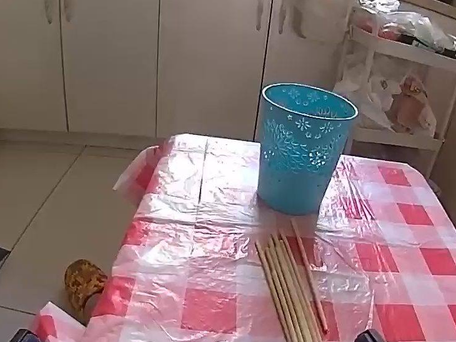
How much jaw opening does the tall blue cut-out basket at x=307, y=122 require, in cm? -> 11.2 centimeters
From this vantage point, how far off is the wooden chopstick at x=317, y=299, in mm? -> 409 millimeters
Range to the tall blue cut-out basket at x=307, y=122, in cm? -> 44.2 centimeters
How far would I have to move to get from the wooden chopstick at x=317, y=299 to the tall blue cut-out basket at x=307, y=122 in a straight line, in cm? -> 21.0 centimeters
